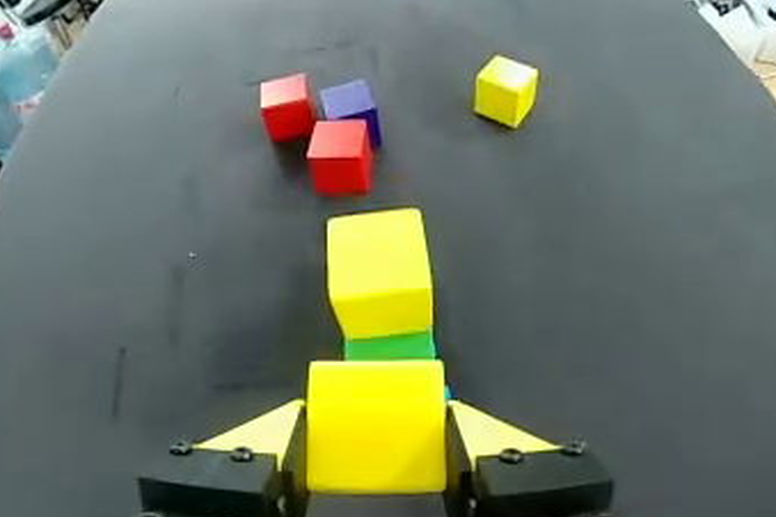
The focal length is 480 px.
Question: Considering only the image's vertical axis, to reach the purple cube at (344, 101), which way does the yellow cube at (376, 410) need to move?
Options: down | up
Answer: up

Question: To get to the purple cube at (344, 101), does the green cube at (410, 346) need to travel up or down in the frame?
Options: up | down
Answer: up

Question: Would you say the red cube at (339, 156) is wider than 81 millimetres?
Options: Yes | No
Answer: No

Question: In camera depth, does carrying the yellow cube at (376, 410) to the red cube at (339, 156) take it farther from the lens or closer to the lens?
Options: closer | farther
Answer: farther

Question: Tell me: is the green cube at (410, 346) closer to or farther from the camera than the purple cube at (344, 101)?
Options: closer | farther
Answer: closer

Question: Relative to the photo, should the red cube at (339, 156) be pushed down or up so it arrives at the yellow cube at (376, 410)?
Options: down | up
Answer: down

